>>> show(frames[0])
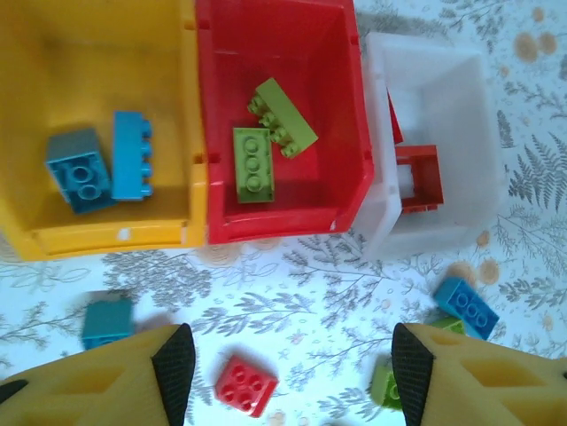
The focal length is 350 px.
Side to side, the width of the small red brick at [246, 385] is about 45 mm.
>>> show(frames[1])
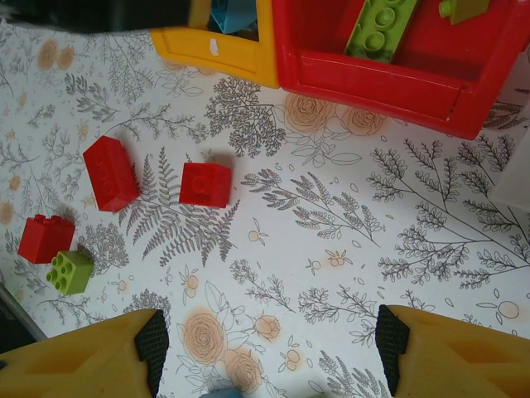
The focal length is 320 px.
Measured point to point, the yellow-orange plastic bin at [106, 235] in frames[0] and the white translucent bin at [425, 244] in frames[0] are 263 mm apart.
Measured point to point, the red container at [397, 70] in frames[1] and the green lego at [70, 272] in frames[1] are 318 mm apart.
